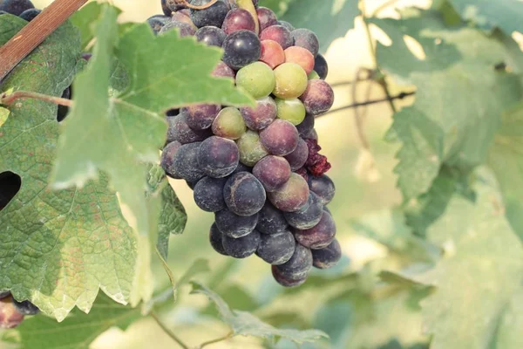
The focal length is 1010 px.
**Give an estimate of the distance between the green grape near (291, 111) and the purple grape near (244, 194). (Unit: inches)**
~1.5 inches.

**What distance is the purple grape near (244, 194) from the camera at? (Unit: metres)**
~0.365 metres.

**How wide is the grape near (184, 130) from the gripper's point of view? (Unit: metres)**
~0.016 metres.

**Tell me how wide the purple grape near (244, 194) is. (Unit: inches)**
~0.6 inches.

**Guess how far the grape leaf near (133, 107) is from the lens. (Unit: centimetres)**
~33.6 centimetres.

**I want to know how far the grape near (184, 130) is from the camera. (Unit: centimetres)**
~37.7 centimetres.

